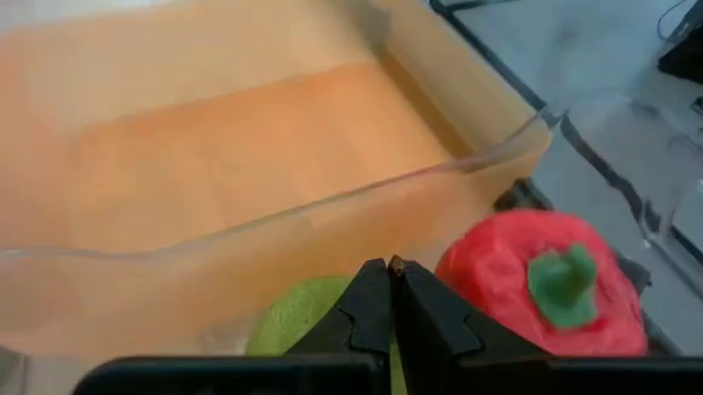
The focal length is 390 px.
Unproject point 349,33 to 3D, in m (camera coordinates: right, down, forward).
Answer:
(-0.002, -0.133, 0.317)

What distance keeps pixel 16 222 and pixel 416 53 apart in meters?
0.269

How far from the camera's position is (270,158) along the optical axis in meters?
0.260

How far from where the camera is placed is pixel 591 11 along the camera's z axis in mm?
2083

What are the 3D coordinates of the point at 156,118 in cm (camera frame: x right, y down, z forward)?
(-13.6, -5.5, 27.2)

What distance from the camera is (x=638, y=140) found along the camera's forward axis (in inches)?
60.54

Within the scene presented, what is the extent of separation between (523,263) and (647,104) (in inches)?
78.88

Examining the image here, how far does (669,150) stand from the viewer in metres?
1.517

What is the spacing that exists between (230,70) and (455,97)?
6.36 inches

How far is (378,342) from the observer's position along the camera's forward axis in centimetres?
6.0

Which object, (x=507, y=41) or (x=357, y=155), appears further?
(x=507, y=41)

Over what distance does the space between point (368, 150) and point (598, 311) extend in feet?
0.569

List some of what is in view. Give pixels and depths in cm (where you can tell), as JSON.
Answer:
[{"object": "red pepper", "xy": [542, 289], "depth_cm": 12.9}, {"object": "orange tray", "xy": [203, 145], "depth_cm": 26.2}, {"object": "green fruit", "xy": [300, 326]}]

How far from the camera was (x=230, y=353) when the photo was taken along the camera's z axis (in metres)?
0.190

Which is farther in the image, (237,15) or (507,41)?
(507,41)

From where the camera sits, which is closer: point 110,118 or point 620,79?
point 110,118

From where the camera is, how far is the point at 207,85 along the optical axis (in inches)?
11.20

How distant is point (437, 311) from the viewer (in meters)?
0.072
